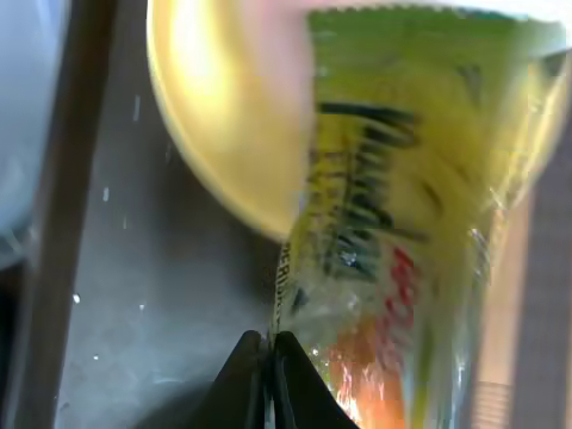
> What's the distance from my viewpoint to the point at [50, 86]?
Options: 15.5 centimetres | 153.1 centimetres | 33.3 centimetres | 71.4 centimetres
15.5 centimetres
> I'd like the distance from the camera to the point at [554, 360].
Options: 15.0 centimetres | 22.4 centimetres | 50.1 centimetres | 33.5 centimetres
22.4 centimetres
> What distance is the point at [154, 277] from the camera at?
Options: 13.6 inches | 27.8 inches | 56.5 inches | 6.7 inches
6.7 inches
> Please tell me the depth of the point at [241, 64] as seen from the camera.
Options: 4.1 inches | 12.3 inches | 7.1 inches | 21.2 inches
7.1 inches
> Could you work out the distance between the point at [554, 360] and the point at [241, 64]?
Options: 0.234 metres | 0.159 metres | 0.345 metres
0.234 metres
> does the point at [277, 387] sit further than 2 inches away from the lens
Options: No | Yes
Yes
